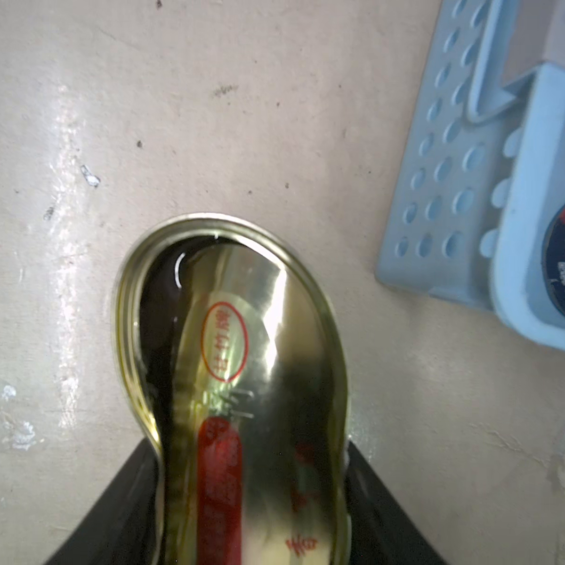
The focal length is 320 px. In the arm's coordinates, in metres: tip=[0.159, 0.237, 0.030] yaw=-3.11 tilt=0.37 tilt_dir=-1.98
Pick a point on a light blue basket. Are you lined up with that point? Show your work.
Light blue basket: pixel (487, 183)
Where the gripper would land: (249, 461)
Error right in the image: about 0.095 m
Error up in the image: about 0.082 m
Image right, in the arm's axes = (cos(yaw), sin(yaw)) = (cos(-3.11), sin(-3.11)) = (-1.000, -0.032)
Image up, in the arm's axes = (-sin(yaw), cos(yaw)) = (0.032, -1.000)
Move = error right * image right + error up * image up = 0.095 * (-1.000, -0.032) + 0.082 * (0.032, -1.000) = (-0.092, -0.085) m
Target = tip + move = (0.159, 0.237) + (-0.092, -0.085) = (0.067, 0.152) m
Distance to move = sqrt((-0.092)^2 + (-0.085)^2) = 0.125 m
Lined up (within 0.02 m)? 0.125 >= 0.02, so no
